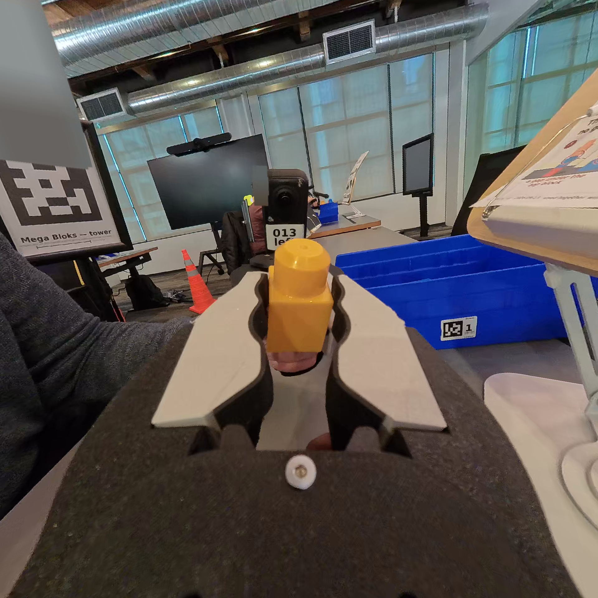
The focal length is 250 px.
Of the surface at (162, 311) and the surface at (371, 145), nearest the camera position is the surface at (162, 311).
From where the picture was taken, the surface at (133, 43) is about 2.6 meters away.
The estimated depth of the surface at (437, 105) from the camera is 4.1 meters.
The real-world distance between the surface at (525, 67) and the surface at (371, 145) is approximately 2.3 meters.
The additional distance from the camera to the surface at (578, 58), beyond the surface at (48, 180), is 3.1 meters.
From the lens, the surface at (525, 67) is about 3.8 meters away.
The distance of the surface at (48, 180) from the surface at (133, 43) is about 3.3 meters.
